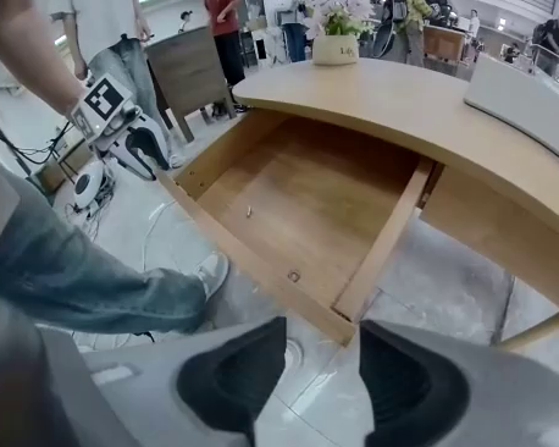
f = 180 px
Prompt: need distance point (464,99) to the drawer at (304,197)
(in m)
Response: 0.322 m

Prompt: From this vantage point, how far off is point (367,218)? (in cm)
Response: 23.4 cm

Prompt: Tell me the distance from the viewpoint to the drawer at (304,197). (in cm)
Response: 28.6 cm

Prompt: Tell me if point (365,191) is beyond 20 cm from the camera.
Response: yes

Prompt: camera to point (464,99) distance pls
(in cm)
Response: 17.5 cm

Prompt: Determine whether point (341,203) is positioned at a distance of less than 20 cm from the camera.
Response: no

